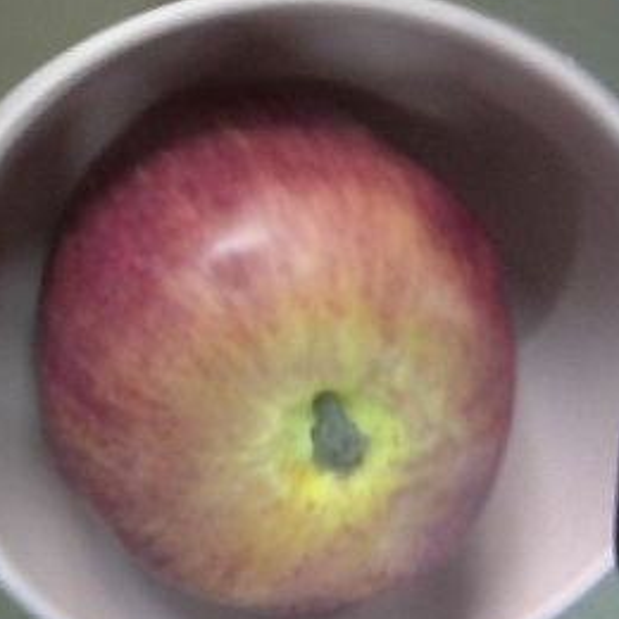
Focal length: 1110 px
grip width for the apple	7.7 centimeters
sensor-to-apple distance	16.5 centimeters
